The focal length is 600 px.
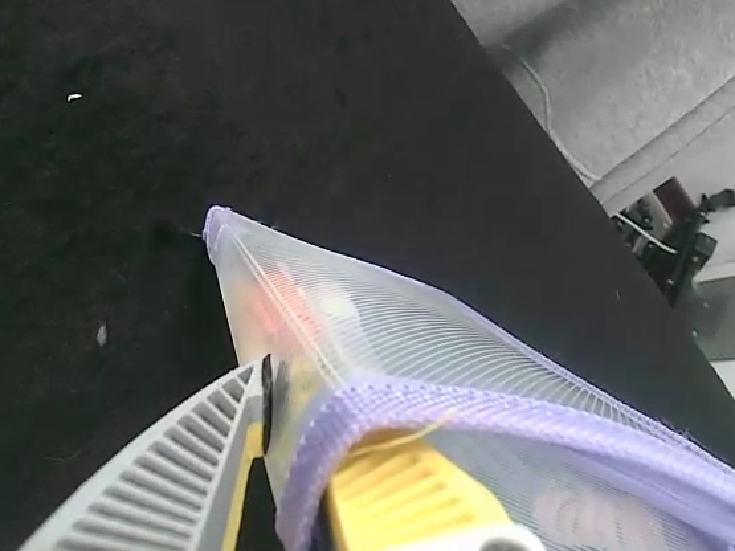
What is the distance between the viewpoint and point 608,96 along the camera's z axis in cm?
63.3

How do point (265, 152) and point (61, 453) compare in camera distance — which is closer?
point (61, 453)

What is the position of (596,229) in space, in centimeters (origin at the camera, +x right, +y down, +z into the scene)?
(16.8, -3.4, 45.3)

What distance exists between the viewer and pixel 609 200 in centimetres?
74.3

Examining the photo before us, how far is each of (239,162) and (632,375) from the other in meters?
0.308

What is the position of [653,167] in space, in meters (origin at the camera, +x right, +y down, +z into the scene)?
(0.318, -0.120, 0.690)

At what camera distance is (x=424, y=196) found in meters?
0.375

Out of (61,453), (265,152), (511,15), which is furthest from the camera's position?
(511,15)

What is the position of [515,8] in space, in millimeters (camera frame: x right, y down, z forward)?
(148, -268, 614)

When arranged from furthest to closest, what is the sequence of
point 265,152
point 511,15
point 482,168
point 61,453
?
point 511,15 > point 482,168 > point 265,152 > point 61,453

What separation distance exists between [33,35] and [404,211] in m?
0.213

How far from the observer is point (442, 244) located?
37.4 centimetres

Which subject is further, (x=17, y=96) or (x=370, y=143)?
(x=370, y=143)

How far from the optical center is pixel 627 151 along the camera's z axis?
662 mm

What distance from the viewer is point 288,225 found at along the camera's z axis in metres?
0.321

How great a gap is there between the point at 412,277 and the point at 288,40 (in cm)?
15.7

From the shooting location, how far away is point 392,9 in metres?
0.400

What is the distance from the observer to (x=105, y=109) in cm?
28.4

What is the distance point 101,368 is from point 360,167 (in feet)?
0.597

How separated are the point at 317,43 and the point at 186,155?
118 mm

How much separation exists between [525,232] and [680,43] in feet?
1.016

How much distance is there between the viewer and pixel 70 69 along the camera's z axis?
280mm

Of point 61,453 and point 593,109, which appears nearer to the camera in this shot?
point 61,453
